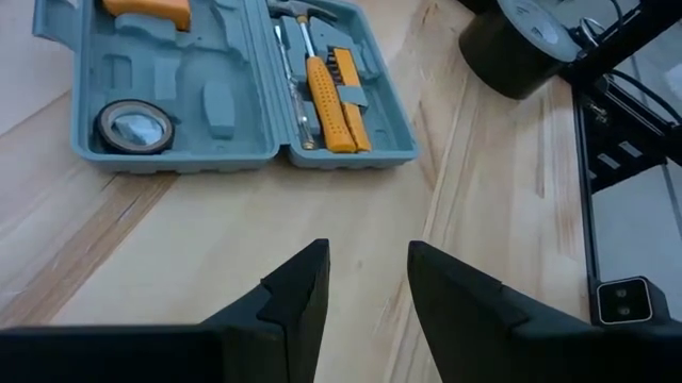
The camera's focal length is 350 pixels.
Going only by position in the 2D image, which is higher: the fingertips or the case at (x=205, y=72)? the case at (x=205, y=72)
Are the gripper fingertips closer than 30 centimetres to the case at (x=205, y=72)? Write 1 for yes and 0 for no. 1
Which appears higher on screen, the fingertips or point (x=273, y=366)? the fingertips
